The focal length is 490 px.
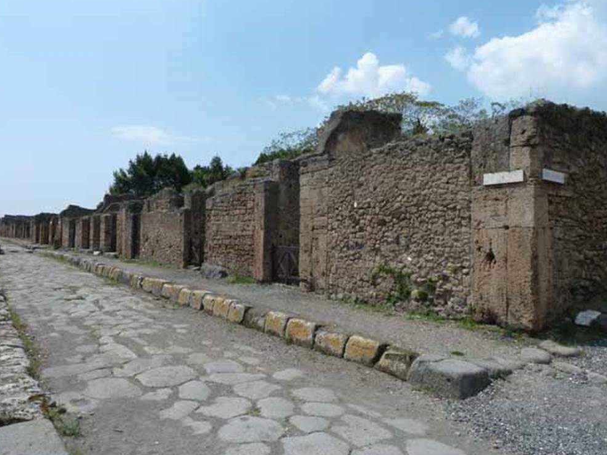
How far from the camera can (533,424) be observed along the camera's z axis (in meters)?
3.32

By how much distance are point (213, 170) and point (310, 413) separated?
41.9 meters

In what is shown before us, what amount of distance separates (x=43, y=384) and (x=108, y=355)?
3.42 feet

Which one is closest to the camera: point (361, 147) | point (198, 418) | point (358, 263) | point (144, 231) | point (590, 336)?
point (198, 418)

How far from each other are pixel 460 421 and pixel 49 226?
113 ft

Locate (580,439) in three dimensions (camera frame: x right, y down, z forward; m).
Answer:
(1.75, 1.34, 3.08)

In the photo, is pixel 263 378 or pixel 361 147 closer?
pixel 263 378

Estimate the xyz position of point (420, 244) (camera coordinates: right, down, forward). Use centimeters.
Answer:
(171, 24, 708)

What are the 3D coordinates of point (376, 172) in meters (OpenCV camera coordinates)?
(1.19, -0.89, 7.91)

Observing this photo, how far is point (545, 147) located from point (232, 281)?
7.44 metres

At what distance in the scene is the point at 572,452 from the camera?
9.53ft

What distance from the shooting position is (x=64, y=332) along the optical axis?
20.0 feet

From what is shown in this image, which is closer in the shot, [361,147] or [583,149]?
[583,149]

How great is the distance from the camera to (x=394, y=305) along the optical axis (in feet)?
24.4

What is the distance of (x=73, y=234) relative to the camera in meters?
27.1

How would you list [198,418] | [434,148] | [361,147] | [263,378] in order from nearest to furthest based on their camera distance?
[198,418]
[263,378]
[434,148]
[361,147]

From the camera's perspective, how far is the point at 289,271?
35.1ft

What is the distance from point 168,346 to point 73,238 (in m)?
24.4

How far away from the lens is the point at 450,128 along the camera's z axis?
23750mm

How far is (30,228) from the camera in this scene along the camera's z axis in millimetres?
39530

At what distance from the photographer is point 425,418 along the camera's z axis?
3501 mm

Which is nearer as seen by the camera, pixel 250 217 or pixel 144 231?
pixel 250 217

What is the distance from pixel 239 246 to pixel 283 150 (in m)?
22.6
